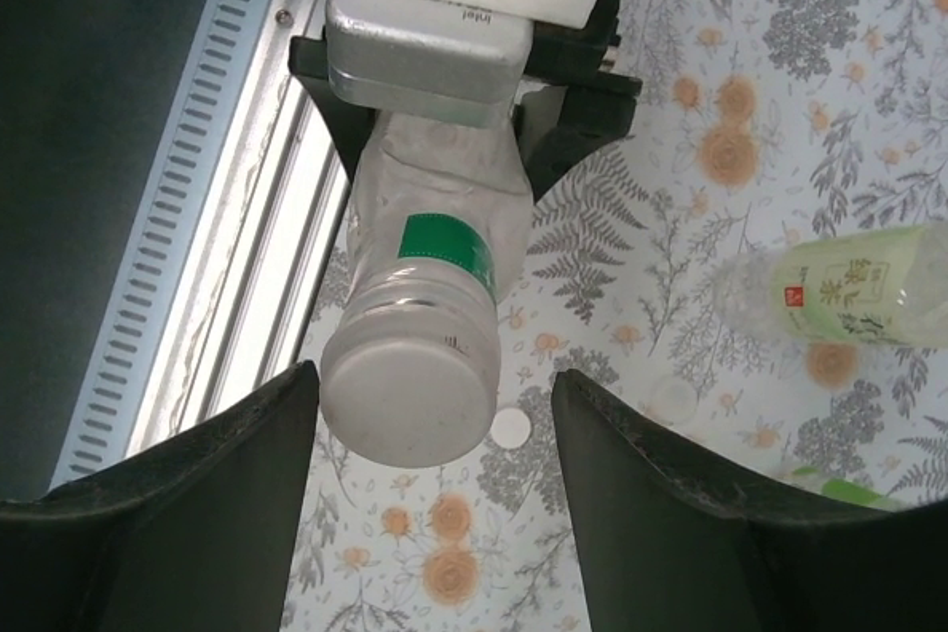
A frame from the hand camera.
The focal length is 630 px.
the slotted aluminium rail side-to-side offset = left by 144 mm
the yellowish bottle left-right relation to gripper = right
Euclidean distance to the loose bottle cap from fingertips = 302 mm
the slotted aluminium rail observed depth = 431 mm
